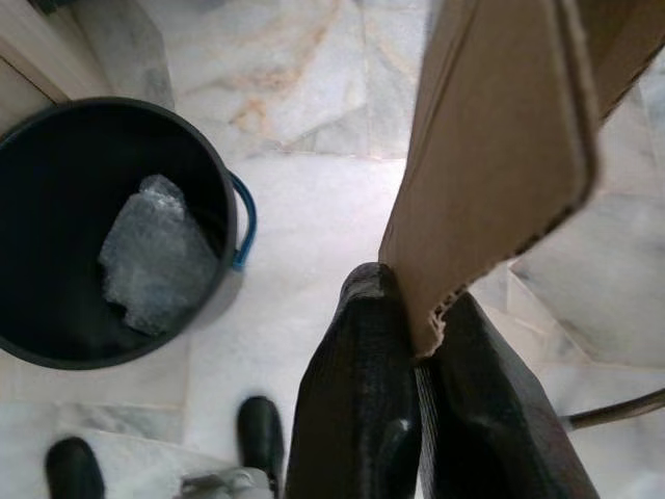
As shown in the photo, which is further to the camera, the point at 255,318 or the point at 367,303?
the point at 255,318

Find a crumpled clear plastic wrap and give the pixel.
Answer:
(156, 256)

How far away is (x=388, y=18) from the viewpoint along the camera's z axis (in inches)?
31.83

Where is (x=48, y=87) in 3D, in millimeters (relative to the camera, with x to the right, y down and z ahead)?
(-302, -172, 447)

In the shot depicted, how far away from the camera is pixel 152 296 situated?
1.988 feet

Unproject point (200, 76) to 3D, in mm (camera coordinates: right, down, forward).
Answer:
(-247, -323, 784)

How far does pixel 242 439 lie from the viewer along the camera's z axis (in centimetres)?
64.9

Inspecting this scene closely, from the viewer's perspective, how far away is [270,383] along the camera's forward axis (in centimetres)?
68.1

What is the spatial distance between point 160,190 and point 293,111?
0.326 metres

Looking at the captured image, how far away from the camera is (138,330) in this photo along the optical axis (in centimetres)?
61.2

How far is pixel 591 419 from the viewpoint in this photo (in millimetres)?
642

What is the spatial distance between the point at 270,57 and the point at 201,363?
0.564 meters

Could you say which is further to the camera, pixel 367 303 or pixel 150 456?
pixel 150 456

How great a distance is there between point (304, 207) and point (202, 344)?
285 millimetres

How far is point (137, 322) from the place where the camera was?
0.612 meters

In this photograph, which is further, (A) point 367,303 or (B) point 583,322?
(B) point 583,322

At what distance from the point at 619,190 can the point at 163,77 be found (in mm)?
875

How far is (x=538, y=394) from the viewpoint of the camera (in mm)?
61
